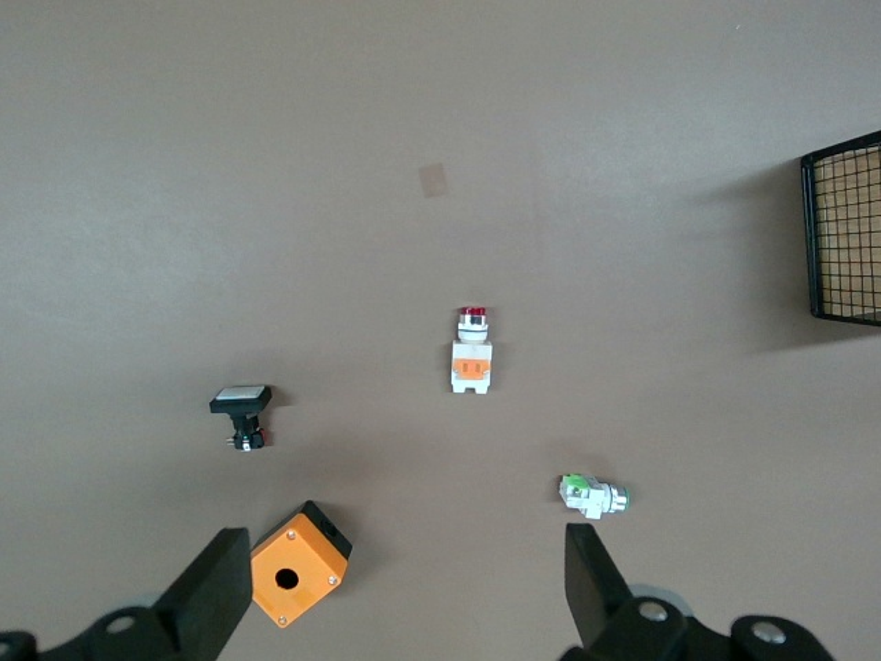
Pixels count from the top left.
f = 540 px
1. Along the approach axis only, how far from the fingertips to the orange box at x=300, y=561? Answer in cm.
31.7cm
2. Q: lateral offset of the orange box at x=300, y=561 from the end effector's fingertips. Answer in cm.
12.5cm to the left
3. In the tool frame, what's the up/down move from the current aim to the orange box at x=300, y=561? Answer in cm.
17.6cm down
